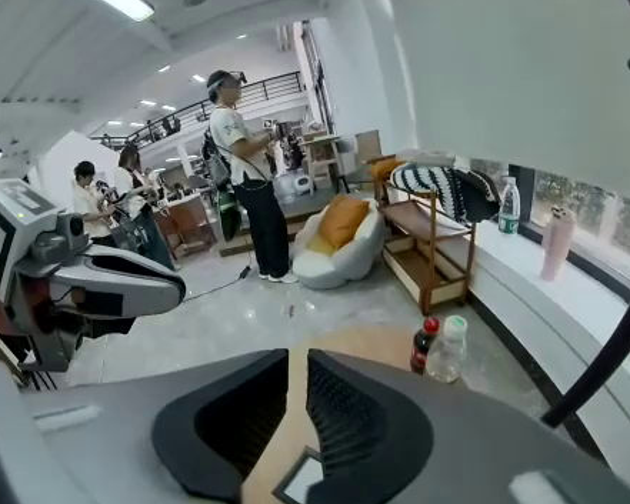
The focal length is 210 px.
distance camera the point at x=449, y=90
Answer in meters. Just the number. 0.996
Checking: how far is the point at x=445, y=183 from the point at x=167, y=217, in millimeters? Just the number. 3019
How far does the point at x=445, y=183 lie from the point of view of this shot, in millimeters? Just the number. 790
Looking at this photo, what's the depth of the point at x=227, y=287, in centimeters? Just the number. 185.1
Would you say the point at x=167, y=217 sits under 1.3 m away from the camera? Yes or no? No
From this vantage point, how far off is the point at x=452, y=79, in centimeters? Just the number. 93.0
